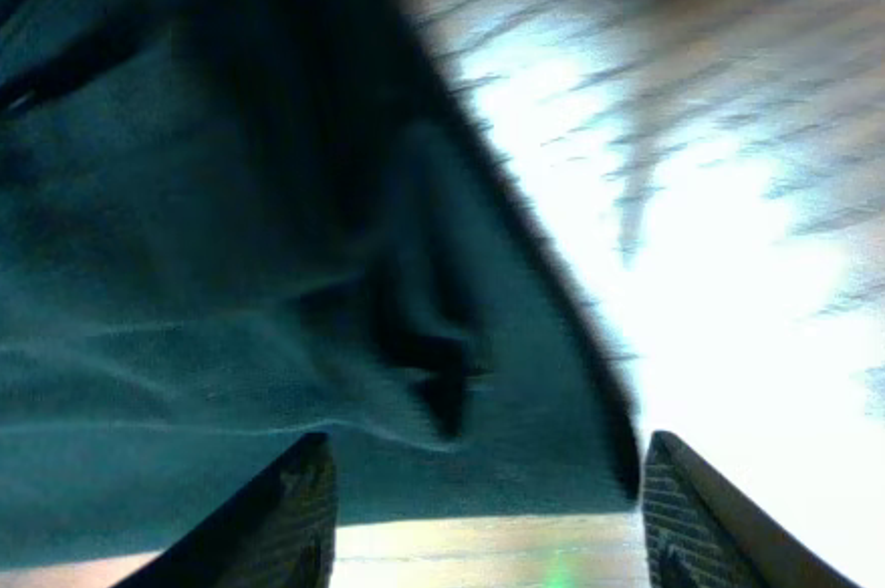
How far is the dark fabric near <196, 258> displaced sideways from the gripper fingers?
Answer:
4.5 centimeters to the left
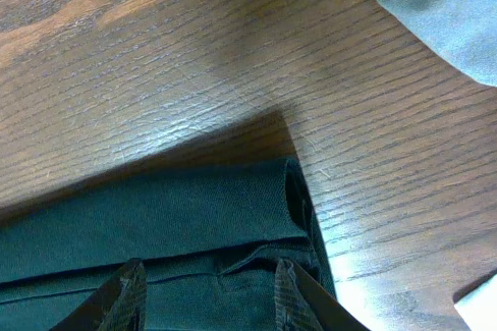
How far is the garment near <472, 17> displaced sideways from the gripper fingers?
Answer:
8.7 centimeters to the right
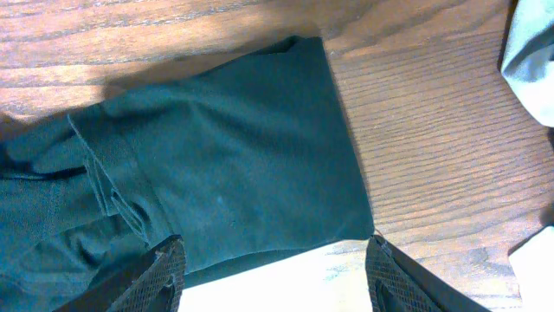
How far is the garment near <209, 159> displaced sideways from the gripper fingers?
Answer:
5.2 centimeters to the left
